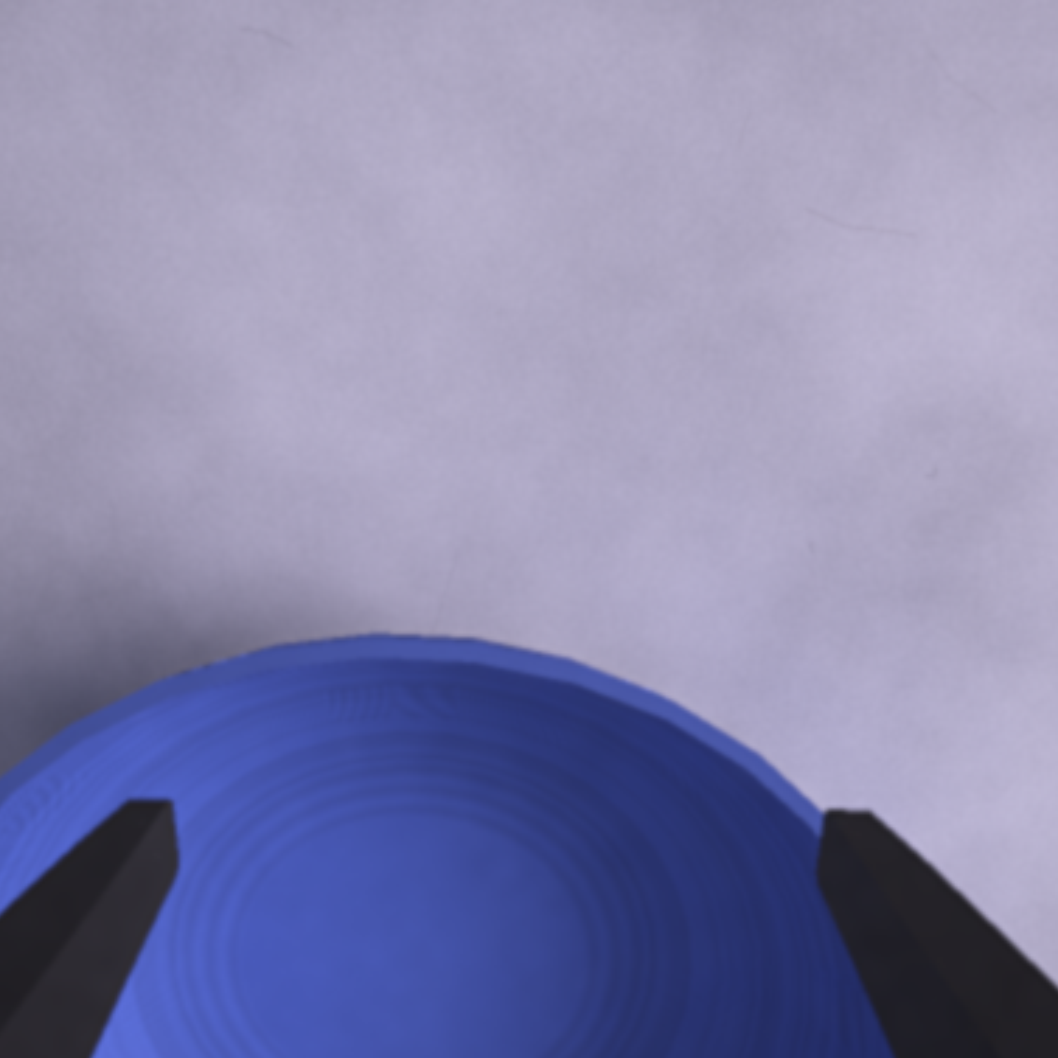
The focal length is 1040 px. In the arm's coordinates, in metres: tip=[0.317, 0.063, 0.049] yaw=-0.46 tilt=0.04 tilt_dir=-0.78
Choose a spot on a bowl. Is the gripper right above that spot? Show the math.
Bowl: pixel (439, 1000)
Where the gripper would land: (486, 665)
Error right in the image ~ -0.008 m
Error up in the image ~ -0.089 m
Image right, in the arm's axes = (cos(yaw), sin(yaw)) = (cos(-0.46), sin(-0.46)) = (0.896, -0.444)
Image up, in the arm's axes = (-sin(yaw), cos(yaw)) = (0.444, 0.896)
Move = error right * image right + error up * image up = -0.008 * (0.896, -0.444) + (-0.089) * (0.444, 0.896) = (-0.047, -0.076) m
Target = tip + move = (0.317, 0.063) + (-0.047, -0.076) = (0.270, -0.013) m
Distance to move = sqrt((-0.047)**2 + (-0.076)**2) = 0.089 m
Lined up (within 0.02 m)? 0.089 >= 0.02, so no
